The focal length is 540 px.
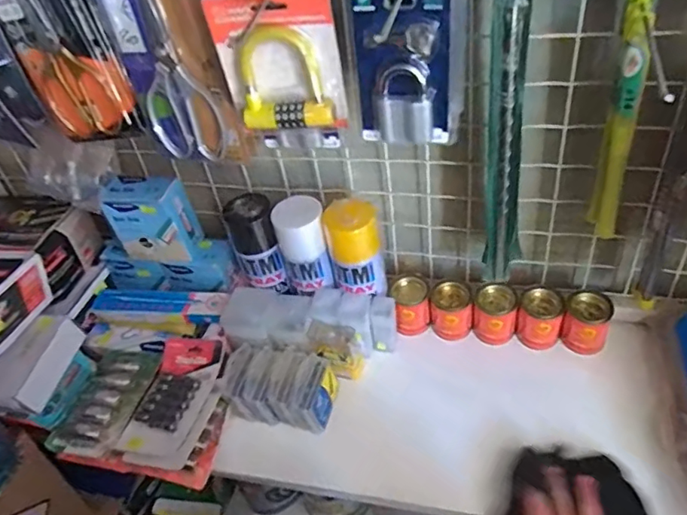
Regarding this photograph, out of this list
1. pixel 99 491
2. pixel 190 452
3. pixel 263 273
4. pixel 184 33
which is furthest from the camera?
pixel 99 491

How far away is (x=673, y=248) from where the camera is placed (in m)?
0.645

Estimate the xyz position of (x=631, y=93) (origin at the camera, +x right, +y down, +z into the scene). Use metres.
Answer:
(0.263, -0.149, 0.467)

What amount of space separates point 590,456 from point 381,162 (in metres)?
0.419

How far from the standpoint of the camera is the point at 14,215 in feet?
2.669

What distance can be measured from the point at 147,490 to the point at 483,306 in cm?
58.9

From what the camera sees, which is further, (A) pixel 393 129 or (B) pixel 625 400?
(B) pixel 625 400

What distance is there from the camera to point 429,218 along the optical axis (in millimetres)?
710

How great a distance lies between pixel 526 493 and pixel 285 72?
48.7 cm

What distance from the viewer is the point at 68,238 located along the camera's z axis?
0.775 metres

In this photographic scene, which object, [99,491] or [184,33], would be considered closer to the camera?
[184,33]

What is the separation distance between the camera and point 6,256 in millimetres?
738

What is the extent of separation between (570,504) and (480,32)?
49.0cm

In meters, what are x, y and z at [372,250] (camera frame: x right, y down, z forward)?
(0.036, -0.010, 0.658)

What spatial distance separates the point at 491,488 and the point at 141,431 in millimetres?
408

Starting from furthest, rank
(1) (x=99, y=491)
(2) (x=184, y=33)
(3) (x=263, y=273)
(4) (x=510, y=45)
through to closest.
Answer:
(1) (x=99, y=491), (3) (x=263, y=273), (2) (x=184, y=33), (4) (x=510, y=45)

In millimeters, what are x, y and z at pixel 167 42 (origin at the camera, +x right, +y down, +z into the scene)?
(-180, -222, 554)

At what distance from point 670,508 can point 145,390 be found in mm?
614

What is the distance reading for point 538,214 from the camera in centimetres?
68.2

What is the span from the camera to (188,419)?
657 mm

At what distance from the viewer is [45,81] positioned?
0.639 meters

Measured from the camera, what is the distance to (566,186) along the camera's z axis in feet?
2.170
